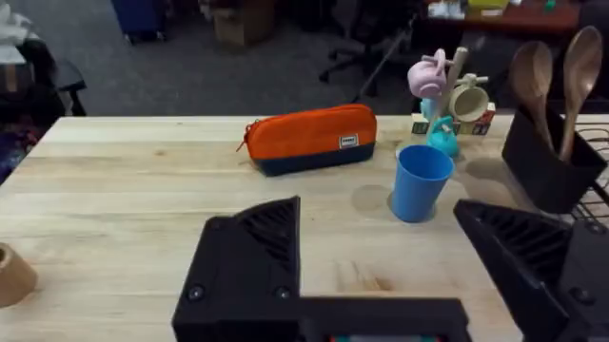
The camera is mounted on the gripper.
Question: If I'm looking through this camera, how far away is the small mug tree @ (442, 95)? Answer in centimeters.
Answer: 55.4 cm

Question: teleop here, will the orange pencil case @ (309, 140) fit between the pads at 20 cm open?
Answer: Yes

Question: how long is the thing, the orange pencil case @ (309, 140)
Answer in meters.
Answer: 0.230 m

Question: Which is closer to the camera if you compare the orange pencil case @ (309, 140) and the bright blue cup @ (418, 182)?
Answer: The bright blue cup

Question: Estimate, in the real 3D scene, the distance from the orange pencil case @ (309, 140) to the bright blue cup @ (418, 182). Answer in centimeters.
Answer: 20.1 cm

